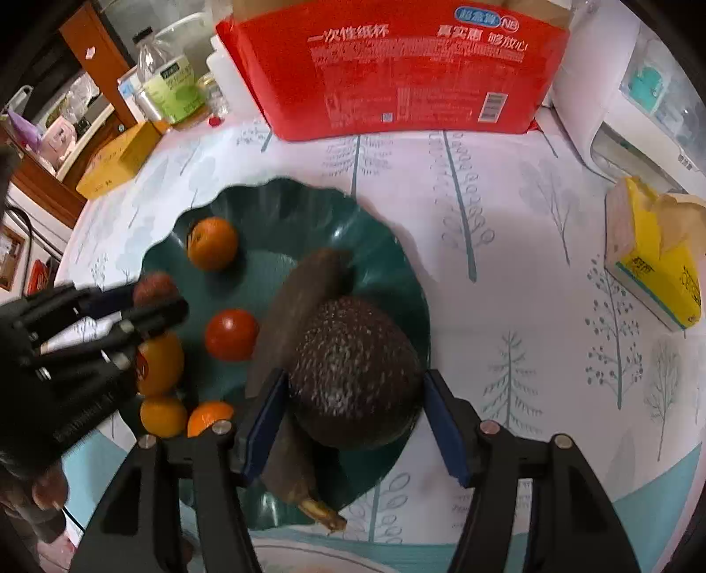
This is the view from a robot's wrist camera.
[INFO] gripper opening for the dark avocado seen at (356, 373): 52 millimeters
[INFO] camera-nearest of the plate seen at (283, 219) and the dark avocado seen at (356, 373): the dark avocado
